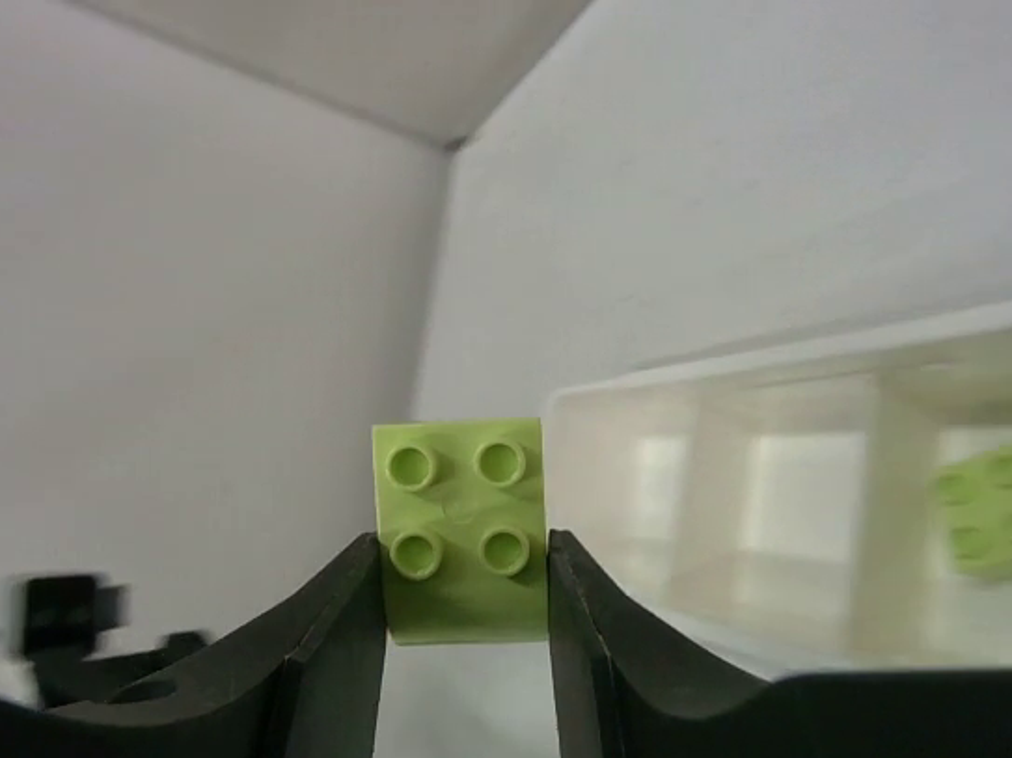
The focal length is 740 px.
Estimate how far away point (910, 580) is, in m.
0.23
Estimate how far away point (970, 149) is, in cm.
24.8
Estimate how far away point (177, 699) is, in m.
0.07
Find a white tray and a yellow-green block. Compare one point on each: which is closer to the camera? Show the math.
White tray: at (746, 488), depth ≈ 31.1 cm
Yellow-green block: at (461, 507), depth ≈ 13.6 cm
Compare the depths: 13.6 < 31.1
Answer: yellow-green block
